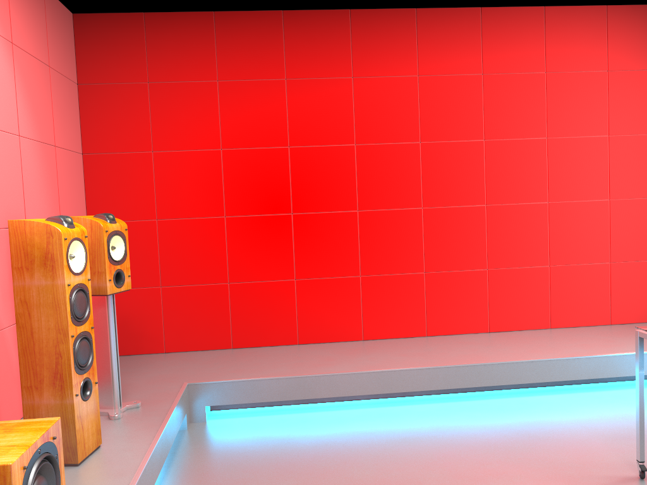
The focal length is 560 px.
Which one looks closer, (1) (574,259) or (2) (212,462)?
(2) (212,462)

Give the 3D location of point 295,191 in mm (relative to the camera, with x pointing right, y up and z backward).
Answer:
(-211, 387, -4207)

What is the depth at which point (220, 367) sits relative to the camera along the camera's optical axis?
374 centimetres

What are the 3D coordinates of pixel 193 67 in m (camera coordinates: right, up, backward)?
(-0.95, 1.28, -4.09)

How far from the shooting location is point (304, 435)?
10.4 feet

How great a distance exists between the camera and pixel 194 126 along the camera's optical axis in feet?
13.5

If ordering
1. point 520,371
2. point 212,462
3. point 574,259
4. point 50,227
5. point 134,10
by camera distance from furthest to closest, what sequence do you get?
point 574,259, point 134,10, point 520,371, point 212,462, point 50,227

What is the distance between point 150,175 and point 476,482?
297 cm

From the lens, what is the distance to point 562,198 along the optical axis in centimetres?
438

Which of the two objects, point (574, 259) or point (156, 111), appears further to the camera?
point (574, 259)

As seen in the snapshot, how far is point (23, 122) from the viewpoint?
3.12 m

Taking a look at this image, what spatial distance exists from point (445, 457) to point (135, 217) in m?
2.70

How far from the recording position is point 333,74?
13.7 ft

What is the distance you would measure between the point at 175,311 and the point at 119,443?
1675mm

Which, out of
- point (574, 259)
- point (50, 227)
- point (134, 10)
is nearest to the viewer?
point (50, 227)

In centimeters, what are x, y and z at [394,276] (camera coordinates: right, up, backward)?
(55, -26, -431)

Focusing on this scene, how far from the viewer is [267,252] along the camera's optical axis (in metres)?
4.22

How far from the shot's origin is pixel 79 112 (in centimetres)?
405

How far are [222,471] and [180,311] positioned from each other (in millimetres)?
1637

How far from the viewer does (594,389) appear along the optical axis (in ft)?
12.2

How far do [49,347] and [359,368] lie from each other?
1896mm

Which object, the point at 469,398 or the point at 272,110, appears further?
the point at 272,110

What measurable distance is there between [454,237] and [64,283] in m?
2.91
